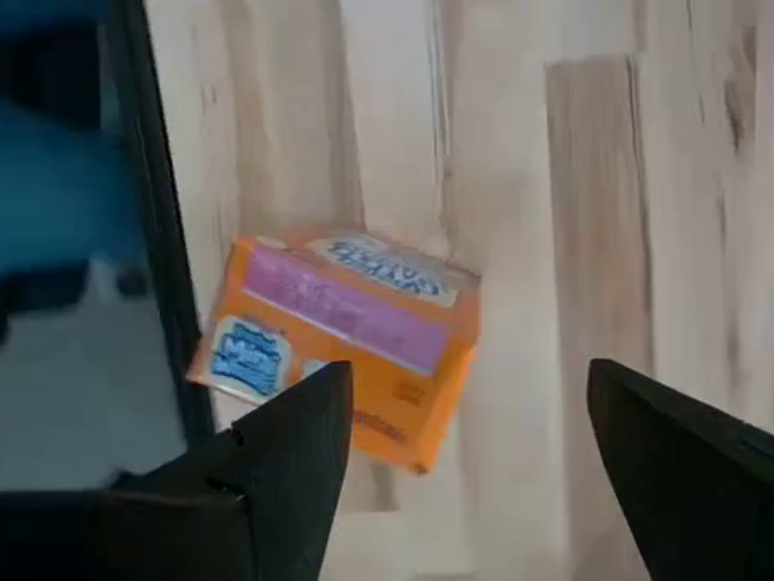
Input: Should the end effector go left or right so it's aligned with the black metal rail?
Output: left
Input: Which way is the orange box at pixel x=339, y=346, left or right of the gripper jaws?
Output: left
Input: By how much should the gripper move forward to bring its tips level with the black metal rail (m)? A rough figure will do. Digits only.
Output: 0.17
